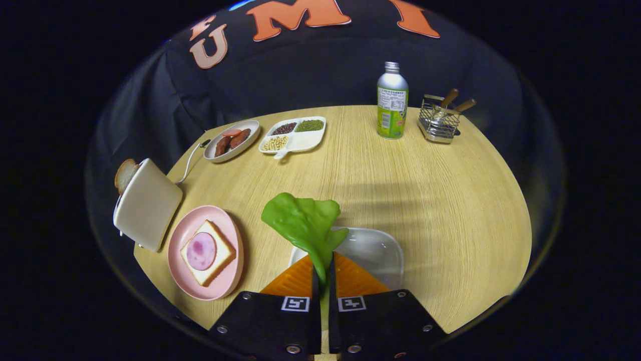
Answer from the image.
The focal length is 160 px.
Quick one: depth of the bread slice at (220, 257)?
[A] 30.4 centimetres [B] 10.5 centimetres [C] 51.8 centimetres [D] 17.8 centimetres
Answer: D
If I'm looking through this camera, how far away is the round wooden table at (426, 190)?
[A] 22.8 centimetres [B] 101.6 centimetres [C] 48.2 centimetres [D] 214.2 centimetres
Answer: A
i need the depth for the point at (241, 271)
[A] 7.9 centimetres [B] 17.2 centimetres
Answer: B
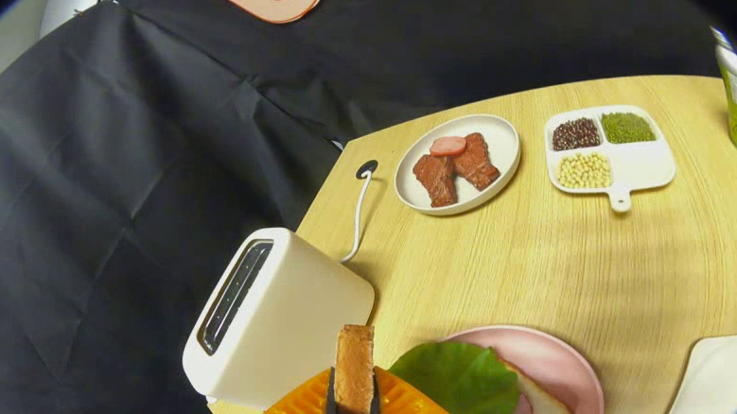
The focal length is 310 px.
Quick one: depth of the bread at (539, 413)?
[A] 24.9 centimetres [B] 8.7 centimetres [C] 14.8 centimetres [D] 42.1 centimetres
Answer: C
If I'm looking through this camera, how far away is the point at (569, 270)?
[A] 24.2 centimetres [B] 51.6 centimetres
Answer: A
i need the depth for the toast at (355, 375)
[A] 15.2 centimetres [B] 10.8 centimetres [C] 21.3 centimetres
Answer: B
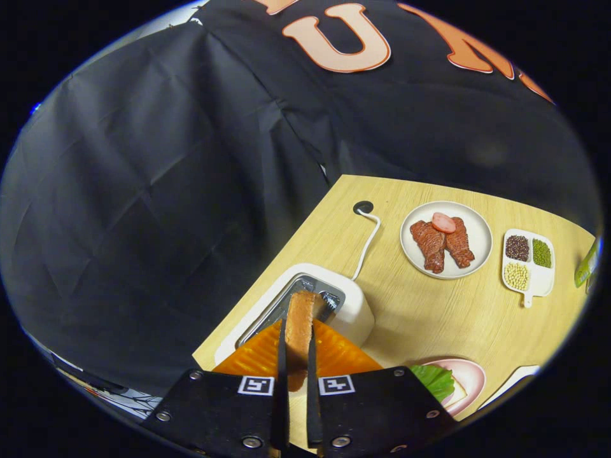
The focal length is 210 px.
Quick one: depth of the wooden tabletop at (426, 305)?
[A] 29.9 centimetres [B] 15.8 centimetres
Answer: A
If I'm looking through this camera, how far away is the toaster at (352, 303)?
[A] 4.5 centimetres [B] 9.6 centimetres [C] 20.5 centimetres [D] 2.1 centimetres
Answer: C
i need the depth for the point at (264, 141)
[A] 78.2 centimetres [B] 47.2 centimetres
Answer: A
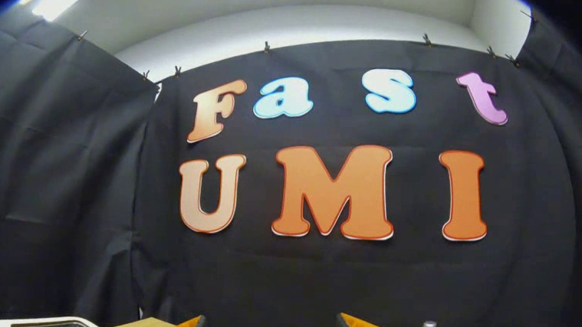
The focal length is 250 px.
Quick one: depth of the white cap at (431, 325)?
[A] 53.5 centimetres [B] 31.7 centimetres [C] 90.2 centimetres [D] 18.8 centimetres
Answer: B
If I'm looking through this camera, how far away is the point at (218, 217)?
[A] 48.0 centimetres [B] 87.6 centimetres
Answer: B
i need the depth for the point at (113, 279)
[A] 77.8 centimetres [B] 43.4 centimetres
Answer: A
